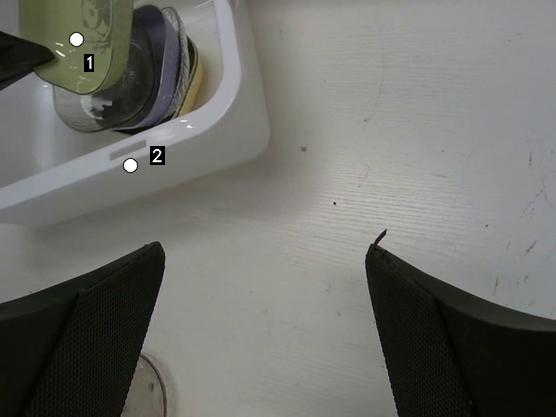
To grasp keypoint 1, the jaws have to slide left.
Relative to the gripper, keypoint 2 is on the left.
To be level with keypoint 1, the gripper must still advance 29.0 cm.
